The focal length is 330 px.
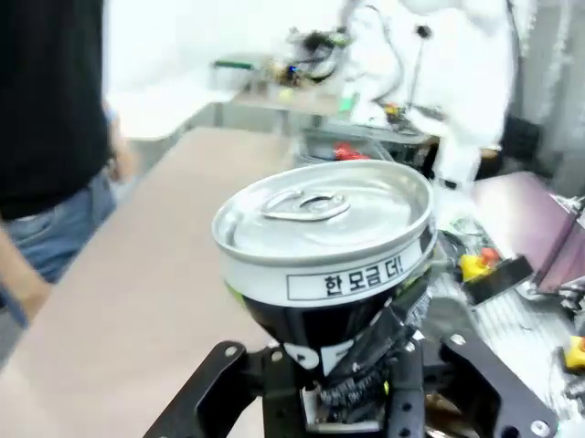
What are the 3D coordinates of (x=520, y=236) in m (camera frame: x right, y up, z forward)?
(0.693, -0.039, 0.842)

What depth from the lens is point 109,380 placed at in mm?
306

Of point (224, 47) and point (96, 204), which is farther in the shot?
point (224, 47)

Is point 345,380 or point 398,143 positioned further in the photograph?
point 398,143

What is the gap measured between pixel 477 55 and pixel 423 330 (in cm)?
67.0

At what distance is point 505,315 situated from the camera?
26.33 inches

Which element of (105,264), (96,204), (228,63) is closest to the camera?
(105,264)

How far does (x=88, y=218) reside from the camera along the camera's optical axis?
1.799ft

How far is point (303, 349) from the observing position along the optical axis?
0.095 metres

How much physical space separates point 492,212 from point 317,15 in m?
2.586

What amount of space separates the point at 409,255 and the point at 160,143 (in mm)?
984

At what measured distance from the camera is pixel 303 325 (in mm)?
90

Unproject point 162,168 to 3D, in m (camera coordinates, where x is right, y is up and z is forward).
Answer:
(-0.315, 0.134, 0.749)

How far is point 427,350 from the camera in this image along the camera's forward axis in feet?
0.330

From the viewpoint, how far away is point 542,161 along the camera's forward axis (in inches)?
101.62

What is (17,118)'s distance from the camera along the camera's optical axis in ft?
1.129

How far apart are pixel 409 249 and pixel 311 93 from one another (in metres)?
1.969

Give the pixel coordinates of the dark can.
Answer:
(329, 256)
